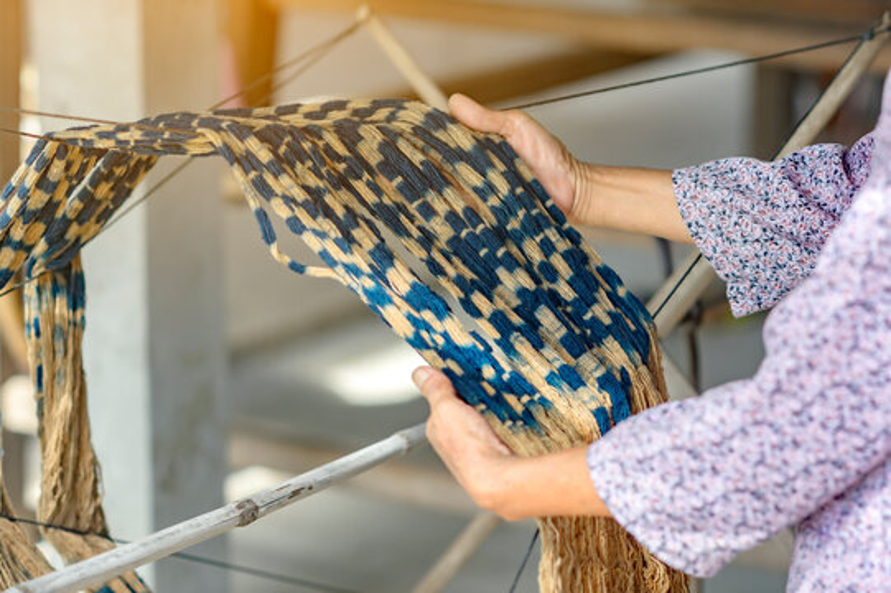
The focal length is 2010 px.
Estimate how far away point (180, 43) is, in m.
2.26
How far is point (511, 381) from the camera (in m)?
1.43
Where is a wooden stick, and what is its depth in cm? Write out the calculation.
Pixel: (796, 142)
Edge pixels: (657, 323), (888, 14)
Size in pixels = sqrt((888 - 657)**2 + (323 - 14)**2) = 386 px
Actual size ~ 36.0 cm
Distance = focal length * actual size / size in pixels = 2010 * 36.0 / 386 = 187.5 cm
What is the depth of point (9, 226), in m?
1.53
